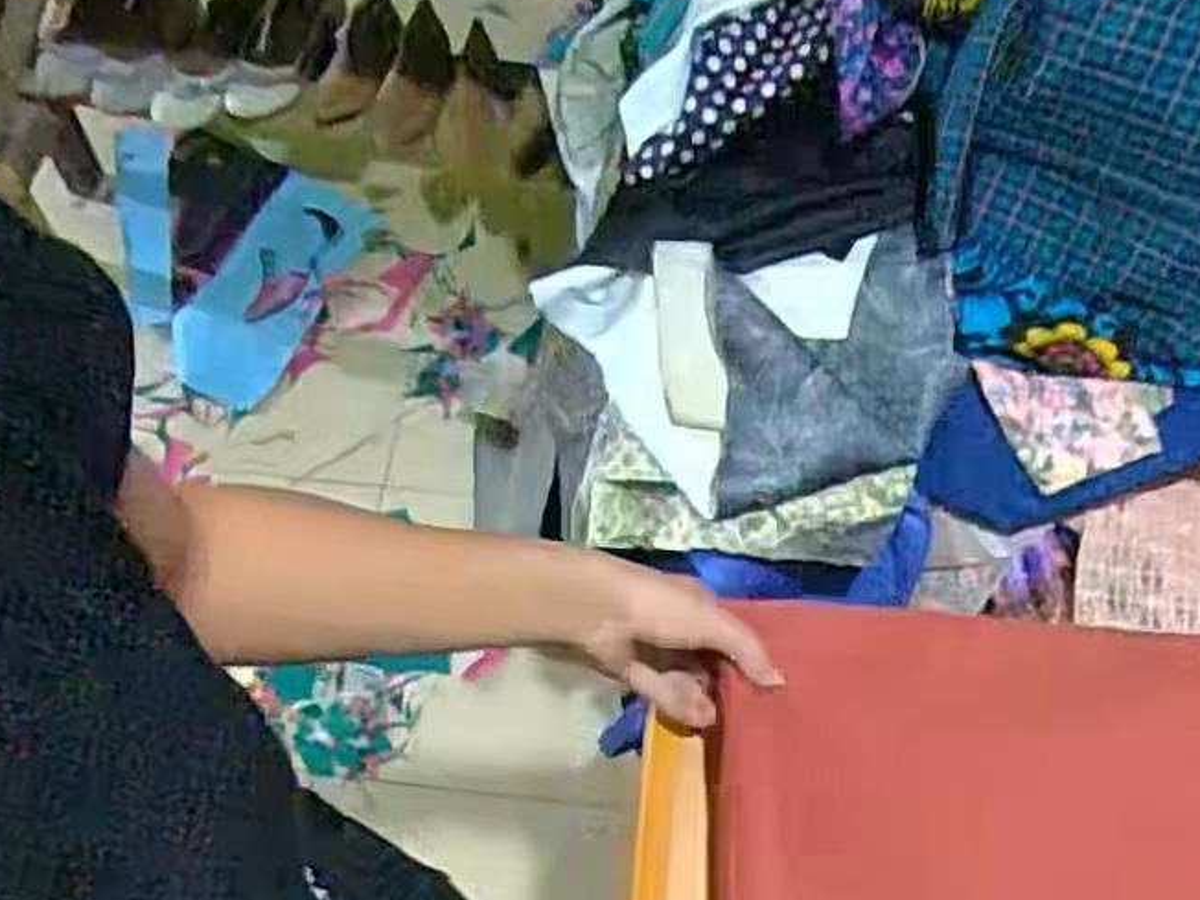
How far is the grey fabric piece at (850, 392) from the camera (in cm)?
84.4
